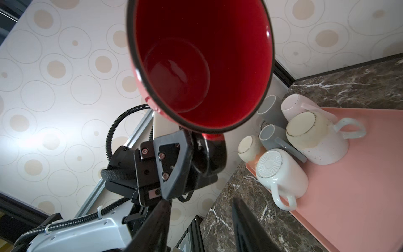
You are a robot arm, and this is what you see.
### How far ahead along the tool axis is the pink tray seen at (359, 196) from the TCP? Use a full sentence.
In the pointing direction, the distance still to close between the jaws and the pink tray seen at (359, 196) is 4.1 in.

